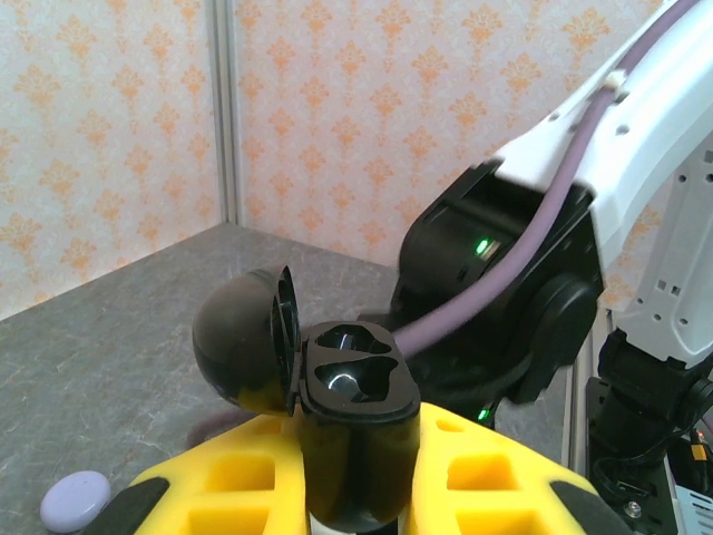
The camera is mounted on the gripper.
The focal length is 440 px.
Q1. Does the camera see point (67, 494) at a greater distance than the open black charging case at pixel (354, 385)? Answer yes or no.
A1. Yes

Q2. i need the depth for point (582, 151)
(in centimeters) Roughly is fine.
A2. 18

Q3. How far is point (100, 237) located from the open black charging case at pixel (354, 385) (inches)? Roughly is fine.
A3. 30

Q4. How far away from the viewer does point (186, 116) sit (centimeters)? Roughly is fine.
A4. 82

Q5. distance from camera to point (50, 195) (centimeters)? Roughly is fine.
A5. 64

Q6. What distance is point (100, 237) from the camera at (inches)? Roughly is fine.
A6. 29

